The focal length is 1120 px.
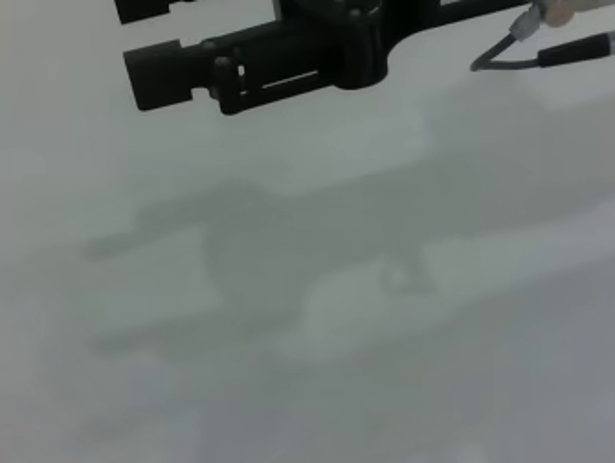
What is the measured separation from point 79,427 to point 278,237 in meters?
0.113

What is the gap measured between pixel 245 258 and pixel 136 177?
77mm

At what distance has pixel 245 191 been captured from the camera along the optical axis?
48.3 cm

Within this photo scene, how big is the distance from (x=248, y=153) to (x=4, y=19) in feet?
0.635

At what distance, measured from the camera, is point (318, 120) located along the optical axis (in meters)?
0.507

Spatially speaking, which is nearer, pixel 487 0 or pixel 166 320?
pixel 487 0

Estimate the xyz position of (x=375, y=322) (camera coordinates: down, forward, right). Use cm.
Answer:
(3.4, 42.3, 2.6)

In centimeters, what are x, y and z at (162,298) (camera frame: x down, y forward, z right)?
(2.7, 44.9, -5.9)

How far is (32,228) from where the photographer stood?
491mm

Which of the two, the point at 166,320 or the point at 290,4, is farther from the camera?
the point at 166,320

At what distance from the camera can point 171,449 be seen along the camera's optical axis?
15.73 inches

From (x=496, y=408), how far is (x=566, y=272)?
66 mm

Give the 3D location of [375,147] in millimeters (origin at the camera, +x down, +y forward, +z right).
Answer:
(-36, 488, 29)

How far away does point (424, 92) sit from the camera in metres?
0.507

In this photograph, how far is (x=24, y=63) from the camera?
0.577 metres

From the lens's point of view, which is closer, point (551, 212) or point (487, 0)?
point (487, 0)

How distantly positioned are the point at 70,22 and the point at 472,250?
10.72 inches

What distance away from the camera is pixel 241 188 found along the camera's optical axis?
486 mm

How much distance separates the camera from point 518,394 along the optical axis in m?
0.392

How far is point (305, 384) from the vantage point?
1.343 ft

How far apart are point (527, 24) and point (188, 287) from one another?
18.8cm
